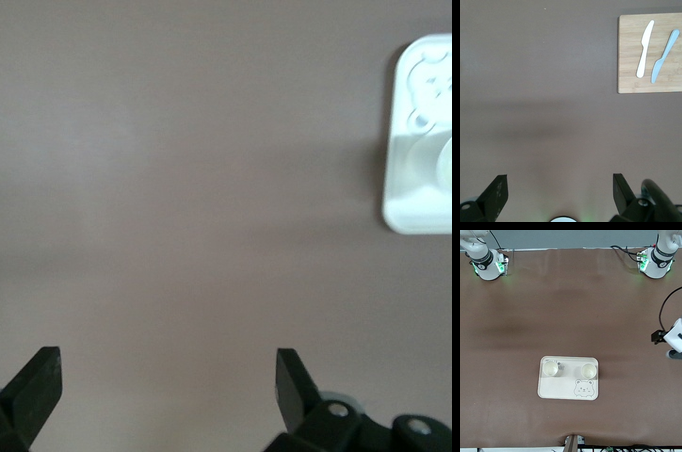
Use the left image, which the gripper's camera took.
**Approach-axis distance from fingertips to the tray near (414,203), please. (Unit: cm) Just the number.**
27.8

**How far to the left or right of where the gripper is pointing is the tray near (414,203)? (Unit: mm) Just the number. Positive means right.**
+278

